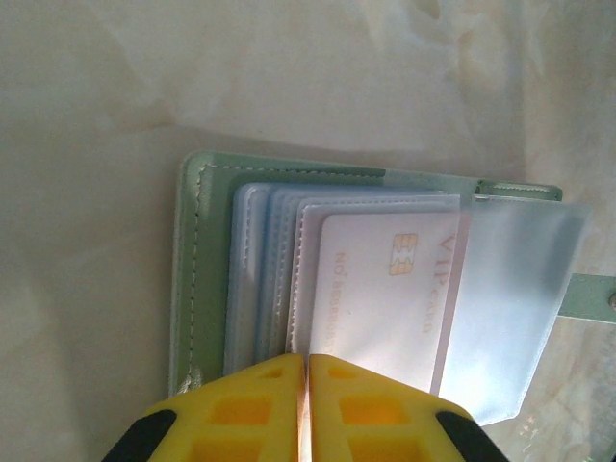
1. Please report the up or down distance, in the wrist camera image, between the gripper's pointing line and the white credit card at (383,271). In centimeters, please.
2.1 cm up
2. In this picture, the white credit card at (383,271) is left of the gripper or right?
right
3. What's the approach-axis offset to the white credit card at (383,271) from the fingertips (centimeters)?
approximately 1.3 cm
